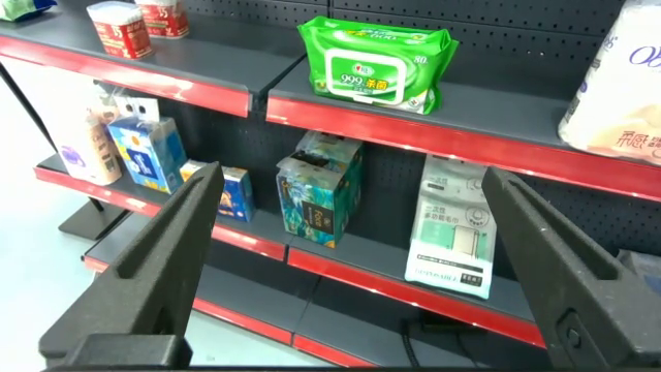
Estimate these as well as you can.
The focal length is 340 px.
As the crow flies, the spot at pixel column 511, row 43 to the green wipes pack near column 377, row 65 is 0.345 metres.
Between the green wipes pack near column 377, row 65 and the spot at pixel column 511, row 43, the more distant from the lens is the spot at pixel column 511, row 43.
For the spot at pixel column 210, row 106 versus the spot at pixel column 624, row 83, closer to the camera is the spot at pixel column 624, row 83.
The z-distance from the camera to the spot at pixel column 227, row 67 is 0.585 metres.
